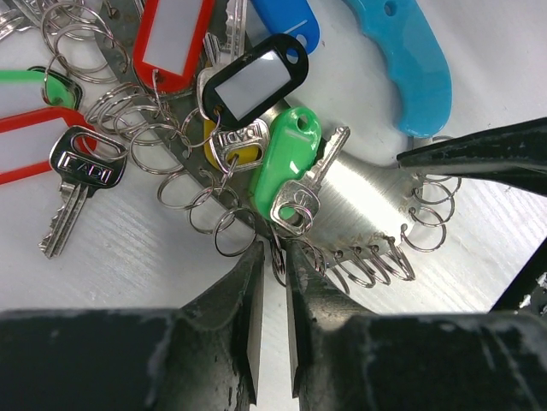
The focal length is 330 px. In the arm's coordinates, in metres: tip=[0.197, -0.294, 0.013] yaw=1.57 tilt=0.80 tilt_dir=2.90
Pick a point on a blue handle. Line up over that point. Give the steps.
Blue handle: at (396, 23)
Where the gripper would land: (273, 247)
Error right in the picture ≈ 0.052 m
Error up in the picture ≈ 0.097 m
Picture right, in the arm's axes = (cos(yaw), sin(yaw)) = (cos(1.57), sin(1.57)) = (0.001, 1.000)
Picture up, in the arm's axes = (-sin(yaw), cos(yaw)) = (-1.000, 0.001)
Move = error right × picture right + error up × picture up = 0.052 × (0.001, 1.000) + 0.097 × (-1.000, 0.001) = (-0.097, 0.052) m
Target = tip + move = (0.197, -0.294) + (-0.097, 0.052) = (0.100, -0.242) m
Length of the move = √((-0.097)² + 0.052²) = 0.110 m
Lined up to begin with (within 0.02 m)? 0.110 ≥ 0.02, so no
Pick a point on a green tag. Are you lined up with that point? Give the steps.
Green tag: at (295, 133)
Where the gripper would land: (273, 247)
Error right in the picture ≈ 0.006 m
Error up in the picture ≈ 0.050 m
Picture right, in the arm's axes = (cos(yaw), sin(yaw)) = (cos(1.57), sin(1.57)) = (0.001, 1.000)
Picture up, in the arm's axes = (-sin(yaw), cos(yaw)) = (-1.000, 0.001)
Move = error right × picture right + error up × picture up = 0.006 × (0.001, 1.000) + 0.050 × (-1.000, 0.001) = (-0.050, 0.006) m
Target = tip + move = (0.197, -0.294) + (-0.050, 0.006) = (0.147, -0.288) m
Length of the move = √((-0.050)² + 0.006²) = 0.050 m
Lined up (within 0.02 m)? 0.050 ≥ 0.02, so no
